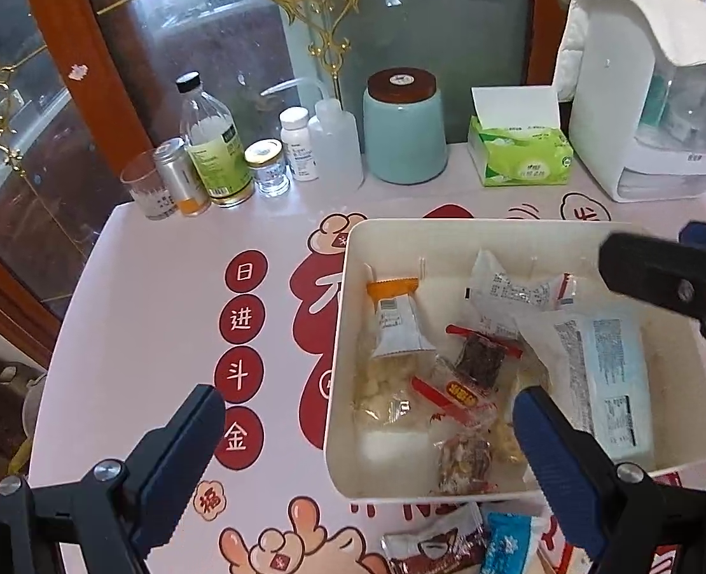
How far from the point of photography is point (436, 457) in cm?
30.3

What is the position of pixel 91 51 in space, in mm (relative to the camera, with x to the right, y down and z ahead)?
(-363, -320, 374)

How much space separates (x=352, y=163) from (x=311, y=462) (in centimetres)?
36.0

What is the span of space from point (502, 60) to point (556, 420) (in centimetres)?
57.0

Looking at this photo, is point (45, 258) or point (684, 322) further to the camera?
point (45, 258)

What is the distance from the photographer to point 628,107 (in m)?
0.336

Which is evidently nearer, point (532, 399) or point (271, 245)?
point (532, 399)

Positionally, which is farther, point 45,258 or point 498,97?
point 45,258

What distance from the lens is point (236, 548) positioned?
27.5cm

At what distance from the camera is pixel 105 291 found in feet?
1.557

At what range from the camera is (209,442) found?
0.095 m

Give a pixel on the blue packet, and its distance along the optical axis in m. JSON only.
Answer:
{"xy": [500, 564], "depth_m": 0.216}

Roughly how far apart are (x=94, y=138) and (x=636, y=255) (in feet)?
2.160

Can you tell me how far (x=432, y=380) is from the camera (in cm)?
32.1

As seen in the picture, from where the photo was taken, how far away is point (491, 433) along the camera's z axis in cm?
29.0

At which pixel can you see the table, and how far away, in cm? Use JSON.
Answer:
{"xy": [164, 298], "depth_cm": 45.0}

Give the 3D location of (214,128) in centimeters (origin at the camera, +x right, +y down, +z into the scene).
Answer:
(-17.8, -20.0, 44.7)

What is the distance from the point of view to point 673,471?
7.29 inches

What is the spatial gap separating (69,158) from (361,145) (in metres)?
1.455
